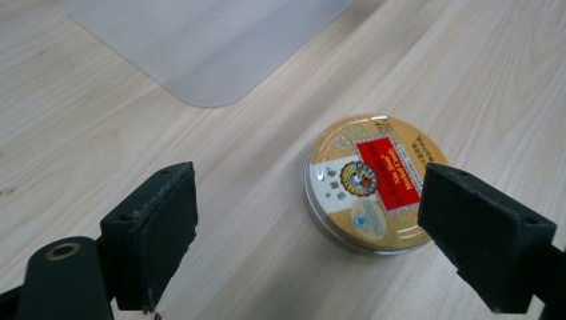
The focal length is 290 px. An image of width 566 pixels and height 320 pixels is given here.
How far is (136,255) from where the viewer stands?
63mm

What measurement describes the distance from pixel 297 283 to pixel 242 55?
15.2 centimetres

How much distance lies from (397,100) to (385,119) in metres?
0.047

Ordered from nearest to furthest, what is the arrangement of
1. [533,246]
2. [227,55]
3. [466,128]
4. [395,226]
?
[533,246], [395,226], [466,128], [227,55]

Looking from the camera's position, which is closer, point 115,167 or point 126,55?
point 115,167

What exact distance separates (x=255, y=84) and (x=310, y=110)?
0.133 ft

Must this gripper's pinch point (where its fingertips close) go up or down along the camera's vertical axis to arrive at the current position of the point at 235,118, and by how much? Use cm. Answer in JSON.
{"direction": "up", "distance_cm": 3.2}

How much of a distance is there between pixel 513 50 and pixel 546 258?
0.734ft

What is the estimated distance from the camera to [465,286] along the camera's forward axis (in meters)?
0.137

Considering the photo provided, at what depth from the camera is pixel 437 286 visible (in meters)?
0.136

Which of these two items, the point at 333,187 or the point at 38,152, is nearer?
the point at 333,187

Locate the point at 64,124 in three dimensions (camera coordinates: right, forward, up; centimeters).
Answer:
(-12.9, 17.0, 2.1)

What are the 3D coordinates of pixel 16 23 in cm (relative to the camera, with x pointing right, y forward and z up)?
(-19.3, 21.0, 9.9)

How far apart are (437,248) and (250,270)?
0.094m

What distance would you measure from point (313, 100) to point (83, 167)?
0.139 m

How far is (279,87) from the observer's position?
19.1cm

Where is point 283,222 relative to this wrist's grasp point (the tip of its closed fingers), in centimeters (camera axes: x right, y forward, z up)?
(-1.0, 3.6, -2.5)

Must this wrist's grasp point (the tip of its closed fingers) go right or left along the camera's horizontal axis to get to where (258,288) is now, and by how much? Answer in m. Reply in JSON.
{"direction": "left", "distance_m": 0.021}

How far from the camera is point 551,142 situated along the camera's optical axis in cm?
17.9

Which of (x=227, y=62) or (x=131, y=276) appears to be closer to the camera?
(x=131, y=276)

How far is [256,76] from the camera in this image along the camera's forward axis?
0.194 meters

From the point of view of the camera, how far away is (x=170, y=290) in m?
0.131

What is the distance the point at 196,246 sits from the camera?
14.1 cm

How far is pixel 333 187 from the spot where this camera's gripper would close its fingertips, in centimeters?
2.4

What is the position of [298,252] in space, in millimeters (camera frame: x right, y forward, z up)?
(8, 141, -46)

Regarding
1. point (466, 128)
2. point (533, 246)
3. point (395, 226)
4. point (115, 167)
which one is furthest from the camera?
point (466, 128)

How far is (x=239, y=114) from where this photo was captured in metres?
0.179
